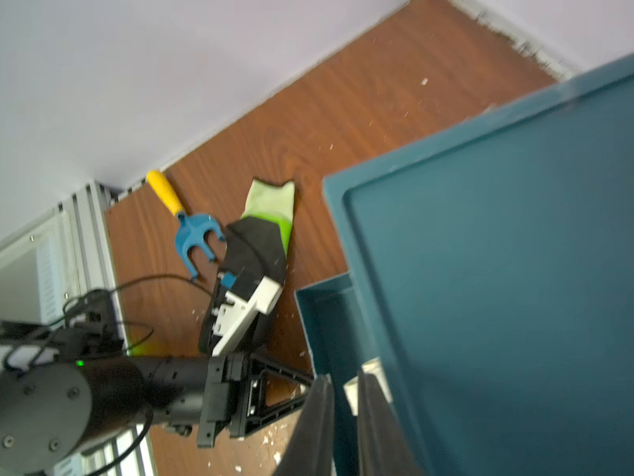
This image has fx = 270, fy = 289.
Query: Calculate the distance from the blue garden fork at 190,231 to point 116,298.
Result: About 14.6 cm, straight-line.
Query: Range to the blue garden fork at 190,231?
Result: The blue garden fork at 190,231 sits about 42.7 cm away.
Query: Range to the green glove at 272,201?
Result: Close to 40.9 cm.
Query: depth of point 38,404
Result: About 17.9 cm.
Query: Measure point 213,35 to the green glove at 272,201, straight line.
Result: Straight line: 26.4 cm.
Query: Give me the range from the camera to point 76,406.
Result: Roughly 18.0 cm from the viewpoint.
